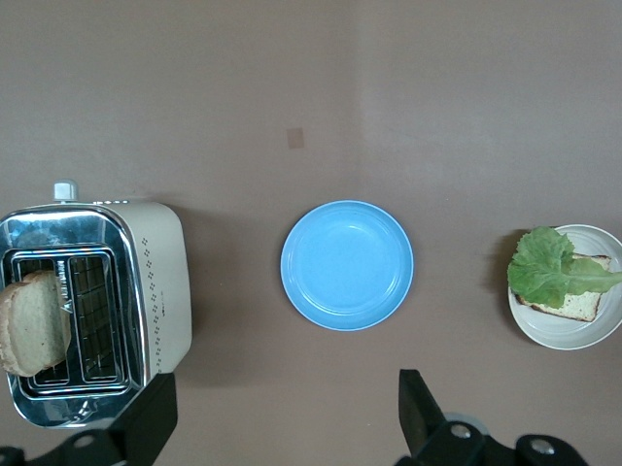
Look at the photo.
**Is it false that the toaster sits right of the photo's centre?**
yes

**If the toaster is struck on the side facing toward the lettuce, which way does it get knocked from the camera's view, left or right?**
left

